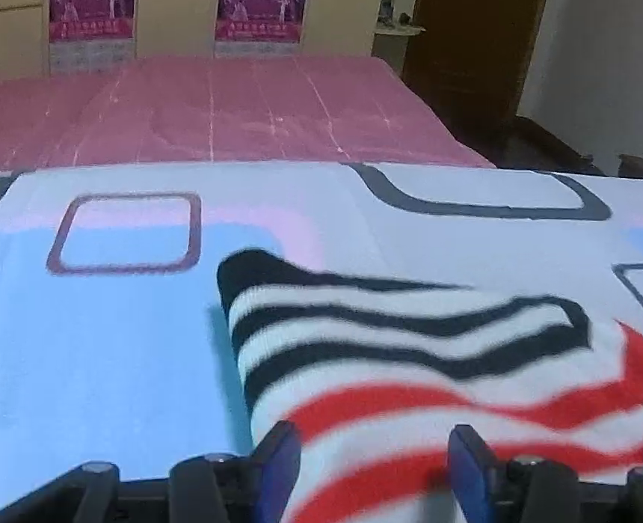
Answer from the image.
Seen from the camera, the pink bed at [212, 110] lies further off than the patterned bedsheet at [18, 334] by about 40.5 inches.
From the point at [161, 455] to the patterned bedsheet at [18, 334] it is 4.8 inches.
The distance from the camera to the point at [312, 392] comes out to 8.0 inches.
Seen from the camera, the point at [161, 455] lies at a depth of 8.8 inches.
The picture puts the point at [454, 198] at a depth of 18.9 inches.
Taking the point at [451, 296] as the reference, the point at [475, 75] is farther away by 110.7 inches.
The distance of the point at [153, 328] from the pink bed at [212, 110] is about 43.5 inches.
